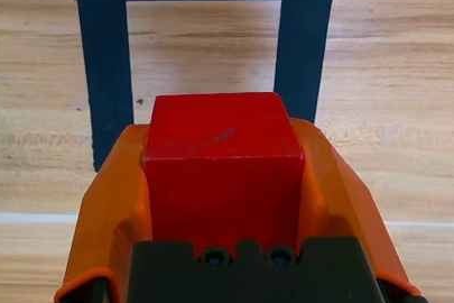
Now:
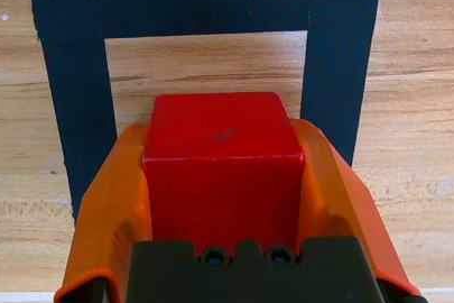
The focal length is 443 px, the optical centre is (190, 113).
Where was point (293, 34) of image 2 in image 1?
[270, 2]
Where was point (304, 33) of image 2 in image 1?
[278, 1]
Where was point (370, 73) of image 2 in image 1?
[329, 36]
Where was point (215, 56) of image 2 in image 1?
[210, 18]
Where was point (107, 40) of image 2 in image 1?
[127, 3]
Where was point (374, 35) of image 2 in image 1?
[333, 5]
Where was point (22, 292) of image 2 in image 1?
[46, 214]
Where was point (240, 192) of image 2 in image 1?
moved
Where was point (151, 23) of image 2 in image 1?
out of view
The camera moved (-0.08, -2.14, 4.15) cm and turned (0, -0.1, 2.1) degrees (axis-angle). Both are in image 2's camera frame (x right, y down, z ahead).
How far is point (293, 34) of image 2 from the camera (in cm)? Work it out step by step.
Match in image 1: (270, 2)
Lens distortion: small
Corrected for the turn = (270, 2) rotated by (0, 0.1, -2.1) degrees = (267, -1)
Parallax in y = -1 - 34 = -35 px
Pixels from centre = -1 - 113 = -114 px
Depth = (focal length * move down - pixels from centre * move ahead) / parallax = (443 * (-2.14) - (-114) * 4.15) / (-35) = (-948.02 - (-473.1)) / (-35) = -474.92 / (-35) = 13.6 cm
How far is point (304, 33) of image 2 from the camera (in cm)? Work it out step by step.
Match in image 1: (278, 1)
Lens distortion: small
Corrected for the turn = (278, 1) rotated by (0, 0.1, -2.1) degrees = (275, -2)
Parallax in y = -2 - 33 = -35 px
Pixels from centre = -2 - 113 = -115 px
Depth = (focal length * move down - pixels from centre * move ahead) / parallax = (443 * (-2.14) - (-115) * 4.15) / (-35) = (-948.02 - (-477.25)) / (-35) = -470.77 / (-35) = 13.5 cm
